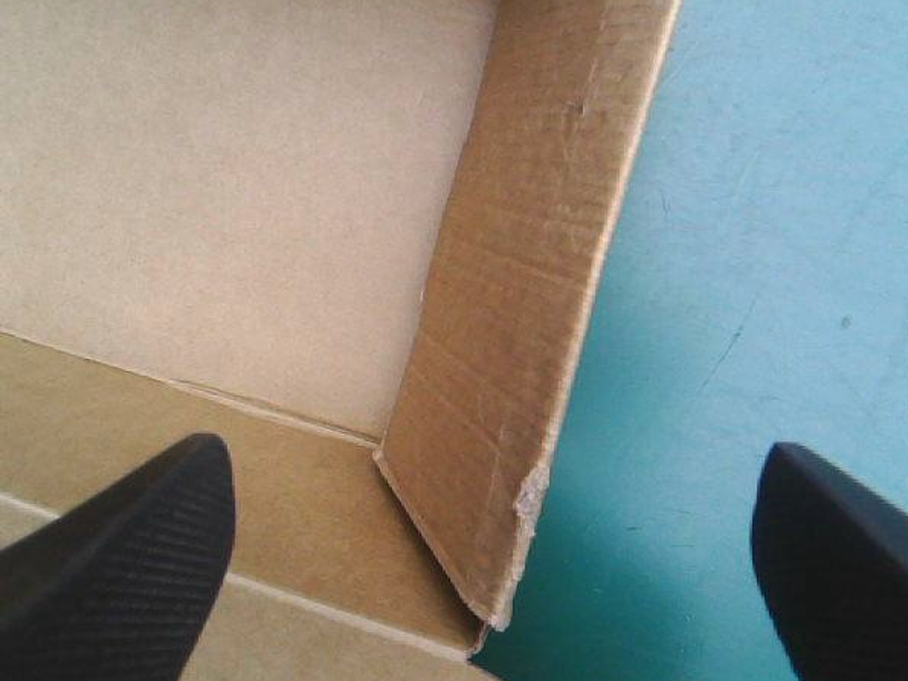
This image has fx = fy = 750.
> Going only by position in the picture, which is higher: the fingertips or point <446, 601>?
the fingertips
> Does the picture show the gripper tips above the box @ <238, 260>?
no
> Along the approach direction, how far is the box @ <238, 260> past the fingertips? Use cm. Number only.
17.4
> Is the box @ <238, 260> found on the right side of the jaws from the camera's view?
no
